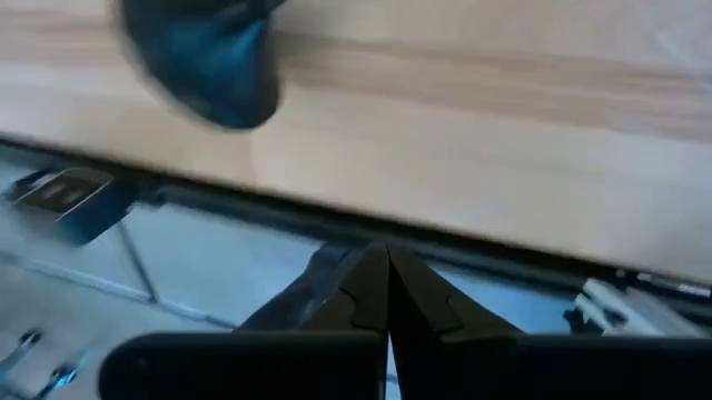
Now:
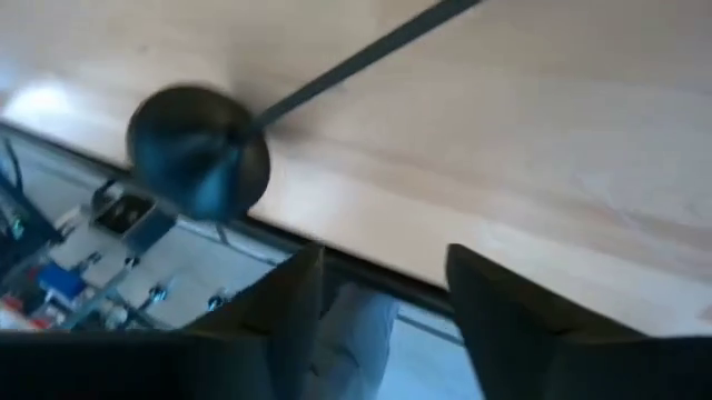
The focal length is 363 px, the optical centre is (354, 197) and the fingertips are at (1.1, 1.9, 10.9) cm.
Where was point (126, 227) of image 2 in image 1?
[65, 207]
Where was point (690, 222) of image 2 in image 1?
out of view
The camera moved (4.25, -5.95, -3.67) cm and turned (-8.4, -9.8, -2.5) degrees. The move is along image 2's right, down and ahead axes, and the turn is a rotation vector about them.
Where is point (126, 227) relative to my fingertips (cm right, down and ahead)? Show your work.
In image 1: (65, 207)
Lens distortion: small
With the camera's turn undone = (65, 207) rotated by (8.4, 9.8, 2.5) degrees = (154, 145)
Parallax in y = 145 − 227 = -82 px
Pixels from centre = 145 − 197 = -52 px
Depth = (focal length × move down − pixels from centre × move ahead) / parallax = (363 × (-5.95) − (-52) × (-3.67)) / (-82) = (-2159.85 − 190.84) / (-82) = -2350.69 / (-82) = 28.7 cm
Right of the camera ≈ -18.2 cm
Down from the camera ≈ 2.4 cm
Offset = (right, down, depth) − fingertips = (-18.2, 2.4, 28.7) − (1.1, 1.9, 10.9) = (-19.3, 0.5, 17.8) cm
Would the fingertips close on that exact spot? no
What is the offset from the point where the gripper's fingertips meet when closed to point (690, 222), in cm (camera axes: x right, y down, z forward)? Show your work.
In image 1: out of view, so can't triangulate
Depth ≈ 12.3 cm
Right of the camera = (x − centre x) × depth / focal length = (690 − 354) × 12.3 / 363 = 11.4 cm
Down from the camera = (y − centre y) × depth / focal length = (222 − 197) × 12.3 / 363 = 0.8 cm
Offset = (right, down, depth) − fingertips = (11.4, 0.8, 12.3) − (1.1, 1.9, 10.9) = (10.3, -1.1, 1.4) cm
Would the fingertips close on that exact spot? no
